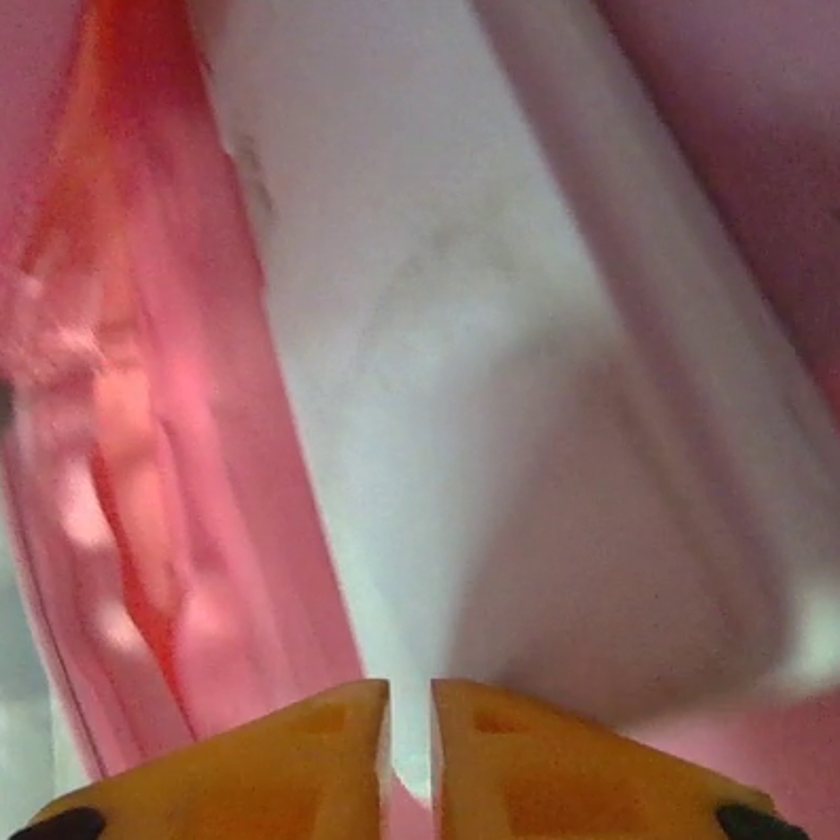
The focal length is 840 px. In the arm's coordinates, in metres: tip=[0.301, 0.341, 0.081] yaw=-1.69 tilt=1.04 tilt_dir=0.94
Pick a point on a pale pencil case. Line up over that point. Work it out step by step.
Pale pencil case: at (533, 397)
Spot straight below the gripper: (472, 702)
Gap right in the image ≈ 0.013 m
Gap up in the image ≈ 0.036 m
Image right, in the arm's axes = (cos(yaw), sin(yaw)) = (cos(-1.69), sin(-1.69)) = (-0.119, -0.993)
Image up, in the arm's axes = (-sin(yaw), cos(yaw)) = (0.993, -0.119)
Move = gap right × image right + gap up × image up = 0.013 × (-0.119, -0.993) + 0.036 × (0.993, -0.119) = (0.034, -0.017) m
Goal = tip + move = (0.301, 0.341) + (0.034, -0.017) = (0.335, 0.324) m
Length of the move = √(0.034² + (-0.017)²) = 0.038 m
Lined up before the move (within 0.02 m)? 0.038 ≥ 0.02, so no
